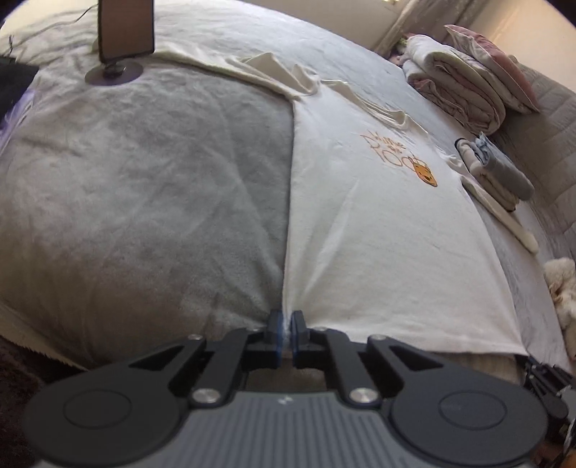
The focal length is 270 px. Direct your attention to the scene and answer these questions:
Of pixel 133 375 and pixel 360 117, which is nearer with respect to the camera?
pixel 133 375

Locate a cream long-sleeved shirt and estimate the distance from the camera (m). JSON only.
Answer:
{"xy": [378, 223], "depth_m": 0.245}

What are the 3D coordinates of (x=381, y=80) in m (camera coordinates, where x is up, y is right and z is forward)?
(0.566, 0.318, 0.708)

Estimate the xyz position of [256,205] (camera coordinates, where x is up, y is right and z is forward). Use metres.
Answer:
(0.037, -0.022, 0.203)

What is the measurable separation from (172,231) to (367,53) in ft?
4.77

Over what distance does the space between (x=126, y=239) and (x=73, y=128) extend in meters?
0.15

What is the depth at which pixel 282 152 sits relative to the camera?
0.25 m

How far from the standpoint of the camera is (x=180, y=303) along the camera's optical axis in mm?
141

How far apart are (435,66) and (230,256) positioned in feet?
4.06

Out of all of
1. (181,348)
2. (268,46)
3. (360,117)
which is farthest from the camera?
(268,46)

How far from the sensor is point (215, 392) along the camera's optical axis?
6.0cm

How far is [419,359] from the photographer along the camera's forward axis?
77 mm

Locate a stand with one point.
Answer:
(124, 36)

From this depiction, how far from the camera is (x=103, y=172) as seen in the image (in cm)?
16.5

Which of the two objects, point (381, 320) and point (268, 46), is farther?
point (268, 46)

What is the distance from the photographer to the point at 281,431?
0.159 ft

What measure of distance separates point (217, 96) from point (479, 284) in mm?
391

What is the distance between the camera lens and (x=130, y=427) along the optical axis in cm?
4.3

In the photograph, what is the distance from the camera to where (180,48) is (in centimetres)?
32.9
